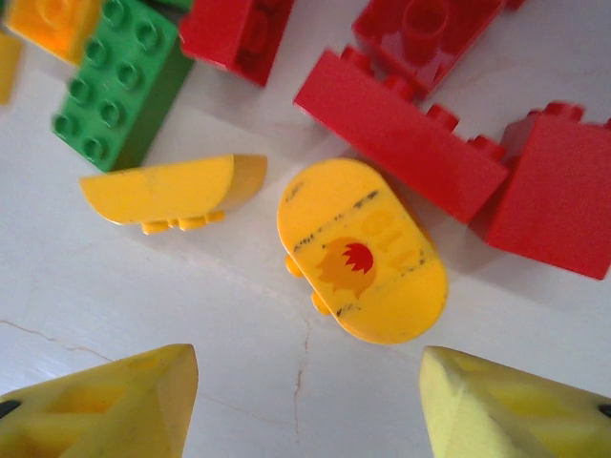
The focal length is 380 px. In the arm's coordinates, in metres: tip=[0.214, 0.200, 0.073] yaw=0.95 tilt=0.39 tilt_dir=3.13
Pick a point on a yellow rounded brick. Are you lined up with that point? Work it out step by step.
Yellow rounded brick: at (374, 271)
Where the gripper would land: (329, 318)
Gap right in the picture ~ 0.014 m
Gap up in the picture ~ 0.018 m
Picture right, in the arm's axes = (cos(yaw), sin(yaw)) = (cos(0.95), sin(0.95)) = (0.582, 0.813)
Picture up, in the arm's axes = (-sin(yaw), cos(yaw)) = (-0.813, 0.582)
Move = gap right * picture right + gap up * picture up = 0.014 * (0.582, 0.813) + 0.018 * (-0.813, 0.582) = (-0.006, 0.022) m
Target = tip + move = (0.214, 0.200) + (-0.006, 0.022) = (0.208, 0.222) m
Distance to move = sqrt((-0.006)**2 + 0.022**2) = 0.023 m
Lined up (within 0.02 m)? 0.023 >= 0.02, so no
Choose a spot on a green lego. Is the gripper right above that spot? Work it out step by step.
Green lego: at (124, 90)
Where the gripper would land: (329, 318)
Gap right in the picture ~ -0.081 m
Gap up in the picture ~ 0.079 m
Picture right, in the arm's axes = (cos(yaw), sin(yaw)) = (cos(0.95), sin(0.95)) = (0.582, 0.813)
Picture up, in the arm's axes = (-sin(yaw), cos(yaw)) = (-0.813, 0.582)
Move = gap right * picture right + gap up * picture up = -0.081 * (0.582, 0.813) + 0.079 * (-0.813, 0.582) = (-0.111, -0.020) m
Target = tip + move = (0.214, 0.200) + (-0.111, -0.020) = (0.103, 0.180) m
Distance to move = sqrt((-0.111)**2 + (-0.020)**2) = 0.113 m
Lined up (within 0.02 m)? 0.113 >= 0.02, so no
